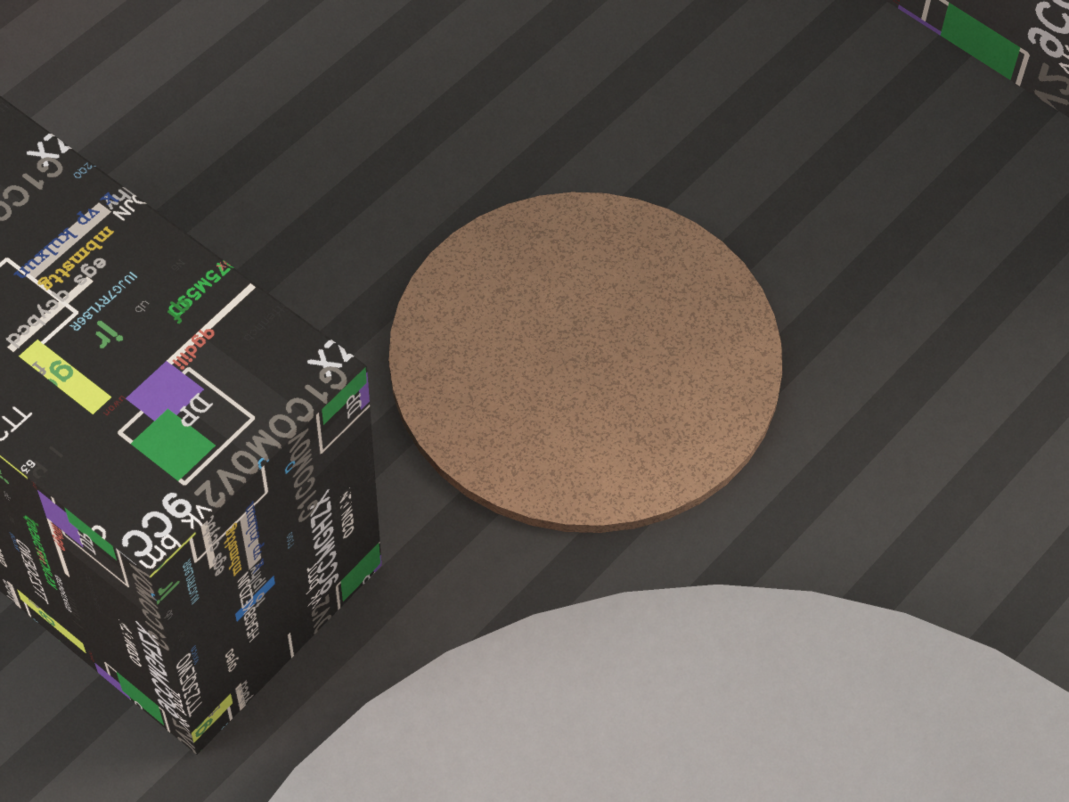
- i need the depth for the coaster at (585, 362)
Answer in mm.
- Roughly 615 mm.
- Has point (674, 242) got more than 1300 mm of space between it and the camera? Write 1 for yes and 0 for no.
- 0
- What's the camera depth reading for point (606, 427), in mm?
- Roughly 605 mm.
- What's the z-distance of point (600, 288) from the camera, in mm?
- Roughly 627 mm.
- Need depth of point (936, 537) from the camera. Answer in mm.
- Roughly 595 mm.
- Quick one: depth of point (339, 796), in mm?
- Roughly 537 mm.
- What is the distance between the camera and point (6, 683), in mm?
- Roughly 569 mm.
